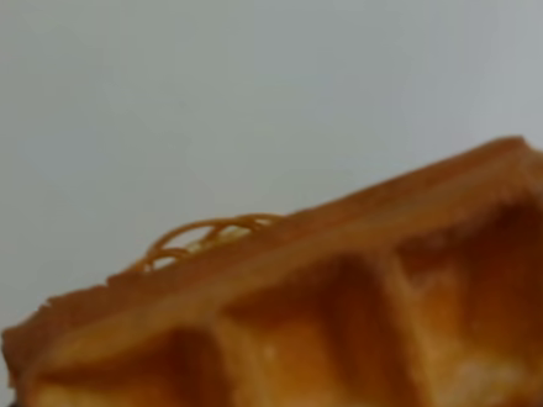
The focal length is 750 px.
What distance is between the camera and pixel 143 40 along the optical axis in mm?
380

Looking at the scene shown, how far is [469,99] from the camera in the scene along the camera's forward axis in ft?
1.214

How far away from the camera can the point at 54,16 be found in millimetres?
384

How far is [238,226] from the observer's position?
35.1 cm

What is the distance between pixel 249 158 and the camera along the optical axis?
360 mm

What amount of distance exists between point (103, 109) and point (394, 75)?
0.145 metres

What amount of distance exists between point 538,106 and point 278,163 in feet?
0.424

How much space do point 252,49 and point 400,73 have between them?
7.5cm

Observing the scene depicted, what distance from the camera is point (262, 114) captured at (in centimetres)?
36.8

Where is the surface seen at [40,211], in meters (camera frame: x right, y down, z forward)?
(-0.109, 0.004, 0.352)

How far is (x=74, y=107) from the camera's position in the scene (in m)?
0.369

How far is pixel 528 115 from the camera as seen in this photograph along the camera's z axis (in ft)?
1.206

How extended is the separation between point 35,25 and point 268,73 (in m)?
0.122

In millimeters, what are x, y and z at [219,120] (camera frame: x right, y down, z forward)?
(-26, -41, 367)

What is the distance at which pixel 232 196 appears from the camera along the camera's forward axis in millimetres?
353

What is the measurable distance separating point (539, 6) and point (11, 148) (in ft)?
0.891

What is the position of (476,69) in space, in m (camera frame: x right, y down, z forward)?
(0.101, -0.066, 0.375)

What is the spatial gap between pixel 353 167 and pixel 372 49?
64 mm
